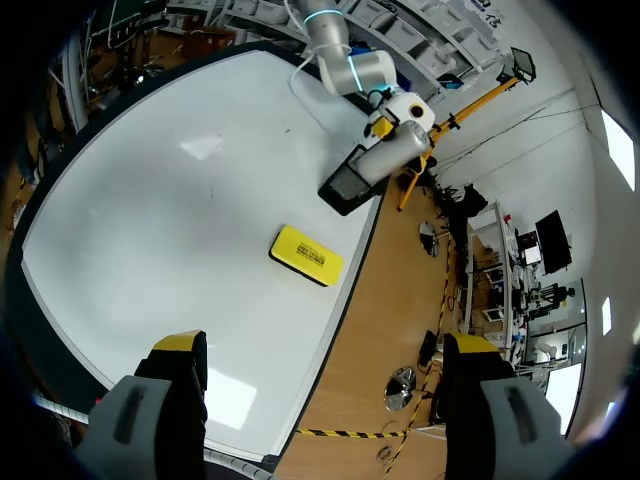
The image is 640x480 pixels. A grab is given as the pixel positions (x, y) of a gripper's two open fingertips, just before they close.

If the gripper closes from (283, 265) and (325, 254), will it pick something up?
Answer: No

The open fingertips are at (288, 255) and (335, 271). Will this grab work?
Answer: No

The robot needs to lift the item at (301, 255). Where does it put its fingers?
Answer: [[273, 273], [300, 226]]

